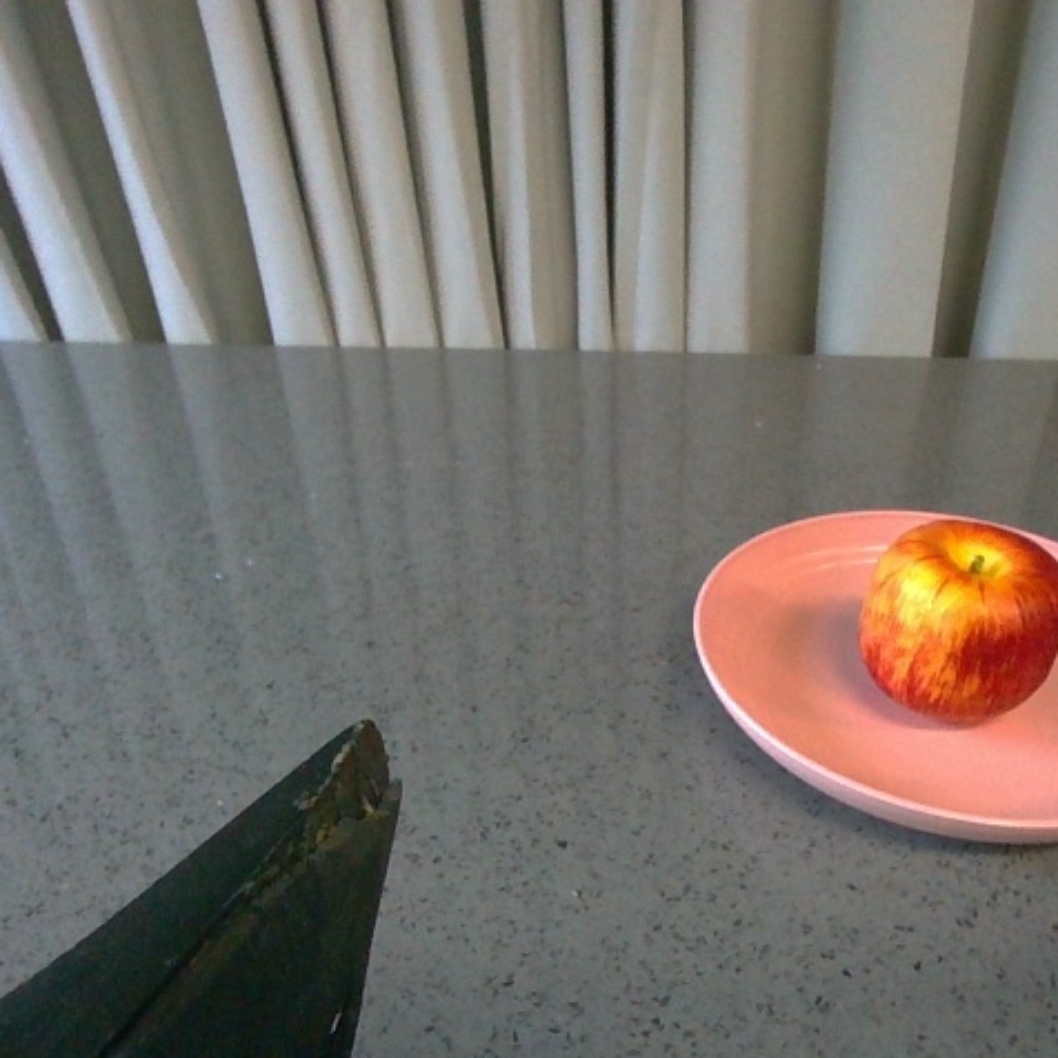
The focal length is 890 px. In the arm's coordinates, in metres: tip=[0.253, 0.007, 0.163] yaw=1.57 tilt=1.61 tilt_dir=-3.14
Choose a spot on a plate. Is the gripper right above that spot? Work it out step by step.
Plate: pixel (796, 667)
Going straight down, the gripper lands: below the picture
Error right in the picture ≈ 0.049 m
Error up in the picture ≈ 0.212 m
Picture right, in the arm's axes = (cos(yaw), sin(yaw)) = (cos(1.57), sin(1.57)) = (0.001, 1.000)
Picture up, in the arm's axes = (-sin(yaw), cos(yaw)) = (-1.000, 0.001)
Move = error right · picture right + error up · picture up = 0.049 · (0.001, 1.000) + 0.212 · (-1.000, 0.001) = (-0.212, 0.049) m
Target = tip + move = (0.253, 0.007) + (-0.212, 0.049) = (0.041, 0.056) m
Distance to move = √((-0.212)² + 0.049²) = 0.218 m
Lined up (within 0.02 m)? 0.218 ≥ 0.02, so no
